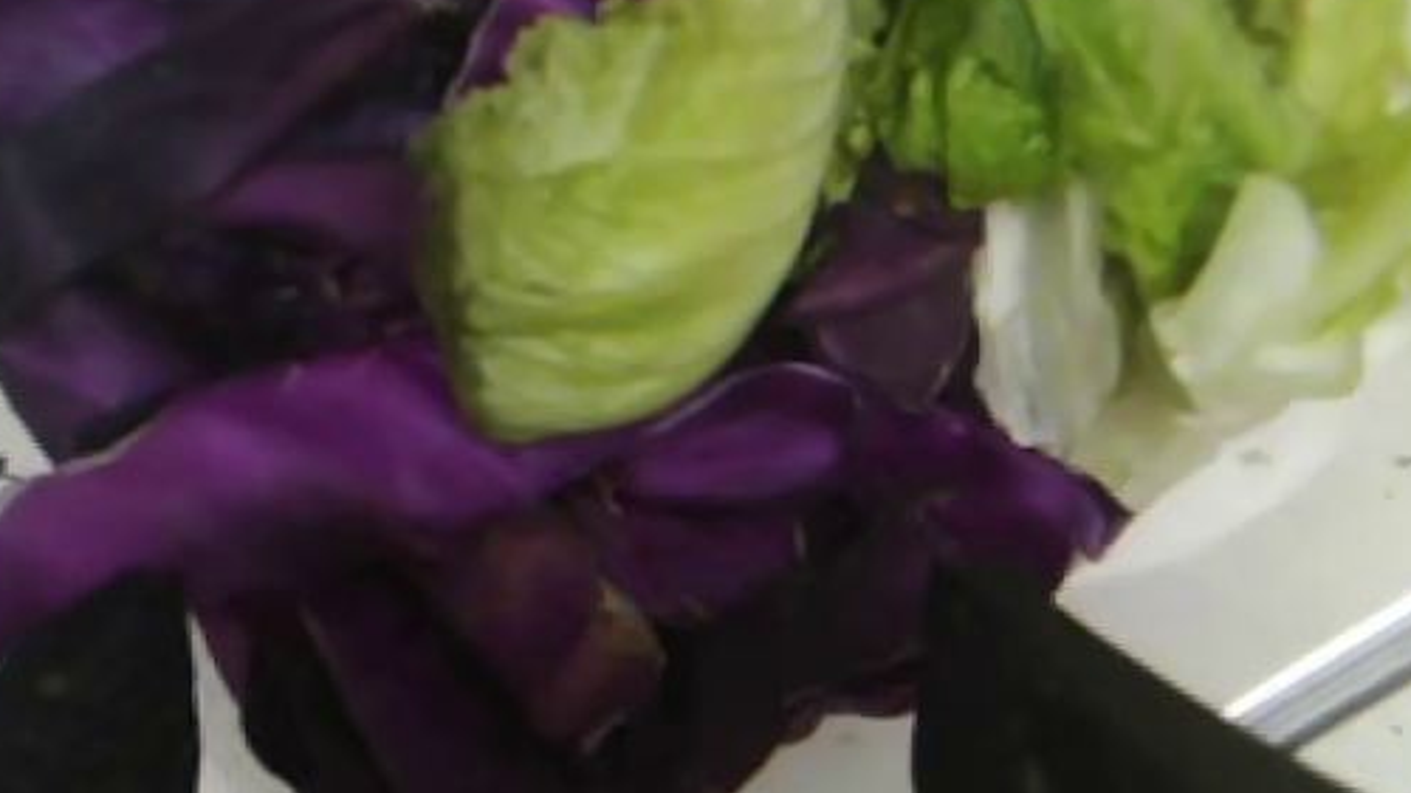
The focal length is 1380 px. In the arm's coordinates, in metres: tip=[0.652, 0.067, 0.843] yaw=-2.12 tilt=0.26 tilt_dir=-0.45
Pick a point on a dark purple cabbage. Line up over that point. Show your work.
Dark purple cabbage: at (348, 495)
Where the gripper would land: (560, 629)
Error right in the image ≈ -0.019 m
Error up in the image ≈ 0.014 m
Image right, in the arm's axes = (cos(yaw), sin(yaw)) = (cos(-2.12), sin(-2.12)) = (-0.522, -0.853)
Image up, in the arm's axes = (-sin(yaw), cos(yaw)) = (0.853, -0.522)
Move = error right × image right + error up × image up = -0.019 × (-0.522, -0.853) + 0.014 × (0.853, -0.522) = (0.022, 0.009) m
Goal = tip + move = (0.652, 0.067) + (0.022, 0.009) = (0.674, 0.076) m
Length of the move = √(0.022² + 0.009²) = 0.024 m
Lined up before the move (within 0.02 m)? 0.024 ≥ 0.02, so no
